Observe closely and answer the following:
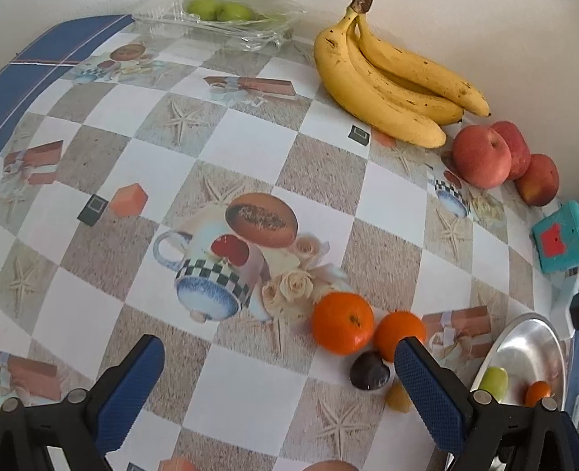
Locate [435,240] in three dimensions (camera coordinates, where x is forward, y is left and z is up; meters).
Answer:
(0.224, -0.130, -0.003)

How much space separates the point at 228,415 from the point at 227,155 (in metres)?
0.190

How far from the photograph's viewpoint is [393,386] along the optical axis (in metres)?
0.164

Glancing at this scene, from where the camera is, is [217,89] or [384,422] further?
[217,89]

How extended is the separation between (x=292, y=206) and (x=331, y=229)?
0.033 meters

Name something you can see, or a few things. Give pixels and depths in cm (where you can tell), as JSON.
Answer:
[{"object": "small brown fruit", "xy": [397, 397], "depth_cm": 15.4}, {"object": "teal box", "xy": [564, 242]}, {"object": "dark plum", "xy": [369, 371], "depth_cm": 15.6}]

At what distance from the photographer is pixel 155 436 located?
128 millimetres

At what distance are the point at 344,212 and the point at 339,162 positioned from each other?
4.8 cm

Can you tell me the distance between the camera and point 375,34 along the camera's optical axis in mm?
283

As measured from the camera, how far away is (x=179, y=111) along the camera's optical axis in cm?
22.1

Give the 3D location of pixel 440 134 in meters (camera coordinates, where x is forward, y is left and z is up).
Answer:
(0.246, -0.158, 0.107)

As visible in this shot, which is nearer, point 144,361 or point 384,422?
point 144,361

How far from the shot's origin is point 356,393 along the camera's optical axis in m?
0.166

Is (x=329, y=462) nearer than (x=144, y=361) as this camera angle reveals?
No

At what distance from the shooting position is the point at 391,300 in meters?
0.196

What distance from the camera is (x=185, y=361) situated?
0.153m

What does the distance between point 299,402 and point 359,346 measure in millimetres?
55

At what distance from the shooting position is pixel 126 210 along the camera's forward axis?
0.595ft
